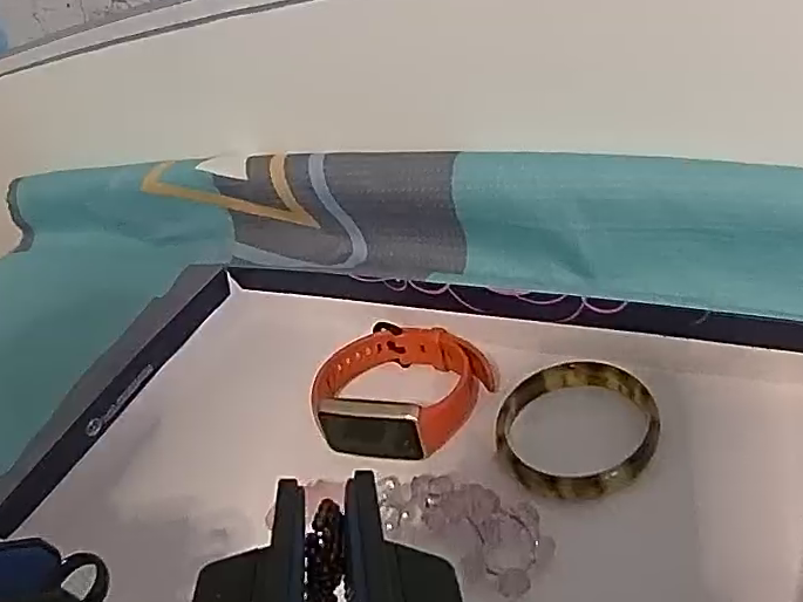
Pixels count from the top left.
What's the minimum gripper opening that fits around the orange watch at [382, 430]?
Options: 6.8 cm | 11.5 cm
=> 6.8 cm
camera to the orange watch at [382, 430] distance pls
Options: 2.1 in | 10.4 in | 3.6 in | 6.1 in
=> 10.4 in
